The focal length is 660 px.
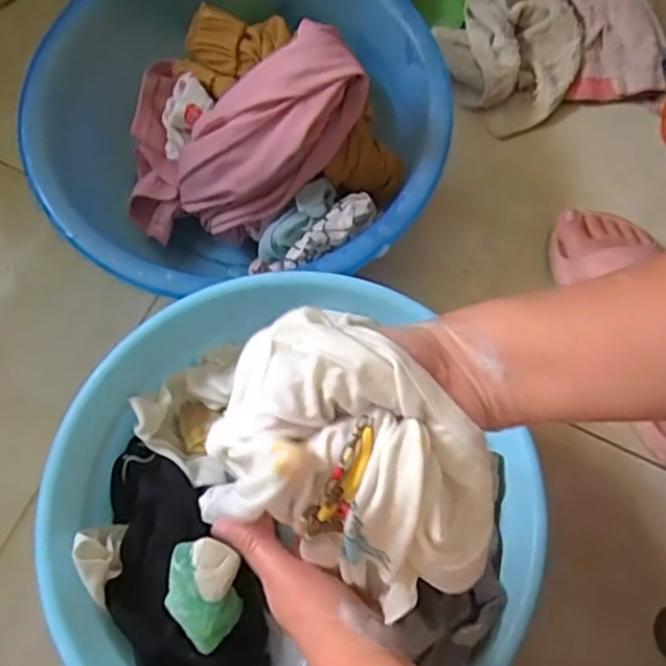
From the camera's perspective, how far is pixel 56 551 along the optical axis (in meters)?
0.460

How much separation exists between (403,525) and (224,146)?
37.1 centimetres

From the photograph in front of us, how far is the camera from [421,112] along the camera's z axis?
60.5cm

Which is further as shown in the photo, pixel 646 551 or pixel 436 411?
pixel 646 551

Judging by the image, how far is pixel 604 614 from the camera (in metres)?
0.550

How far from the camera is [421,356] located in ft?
0.952

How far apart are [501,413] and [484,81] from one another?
0.515 m

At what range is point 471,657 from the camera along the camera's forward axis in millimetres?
434

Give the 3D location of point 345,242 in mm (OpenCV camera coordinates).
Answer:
(11, -77, 565)

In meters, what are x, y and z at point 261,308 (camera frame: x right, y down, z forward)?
(-0.057, -0.019, 0.528)

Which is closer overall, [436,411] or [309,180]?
[436,411]

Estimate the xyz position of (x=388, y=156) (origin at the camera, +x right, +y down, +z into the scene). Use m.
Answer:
(0.049, -0.155, 0.582)

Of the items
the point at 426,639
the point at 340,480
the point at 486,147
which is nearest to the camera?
the point at 340,480

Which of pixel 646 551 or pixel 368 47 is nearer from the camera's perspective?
pixel 646 551

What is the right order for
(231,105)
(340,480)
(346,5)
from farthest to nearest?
(346,5)
(231,105)
(340,480)

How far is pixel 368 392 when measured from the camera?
28.2 centimetres

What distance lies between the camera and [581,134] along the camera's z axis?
0.726m

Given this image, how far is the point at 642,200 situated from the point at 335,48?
38.7 cm

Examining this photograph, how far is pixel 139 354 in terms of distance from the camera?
1.670 ft

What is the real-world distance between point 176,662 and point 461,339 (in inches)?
12.59

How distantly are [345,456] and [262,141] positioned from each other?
0.331m

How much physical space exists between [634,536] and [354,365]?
416mm

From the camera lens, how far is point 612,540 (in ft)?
1.857
